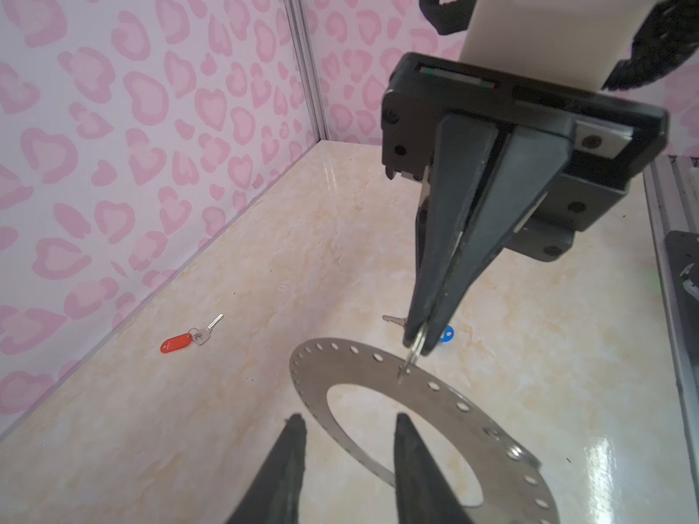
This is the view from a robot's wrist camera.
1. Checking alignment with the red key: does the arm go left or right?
left
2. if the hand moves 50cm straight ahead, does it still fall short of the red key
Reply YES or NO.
NO
